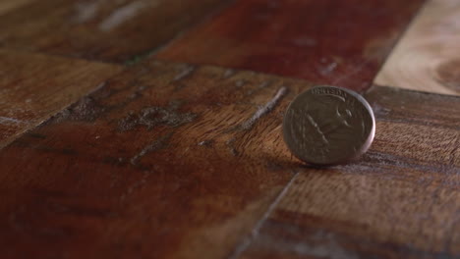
Depth estimate for the coin at x=328, y=126, please. 24.7 centimetres
State how much farther from the camera point x=134, y=93 is than point x=342, y=167. 5.3 centimetres
Next, the distance between point x=342, y=167 and the coin at x=328, y=126. 1.3 centimetres
I'd like to know how much farther point x=274, y=66 is than point x=44, y=119 from where the camera is. 4.3 centimetres
Distance from point x=44, y=119 to point x=134, y=93? 3.3 centimetres
